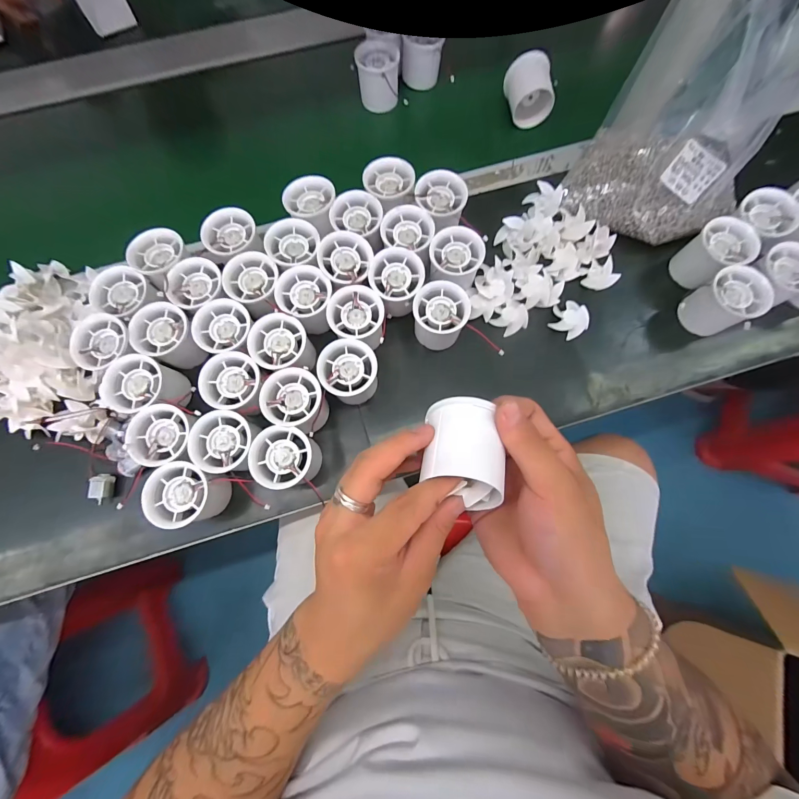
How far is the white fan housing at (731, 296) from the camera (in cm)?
37.2
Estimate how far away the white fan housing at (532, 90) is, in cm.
44.6
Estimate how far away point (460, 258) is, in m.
0.356
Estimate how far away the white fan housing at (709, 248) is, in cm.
38.4
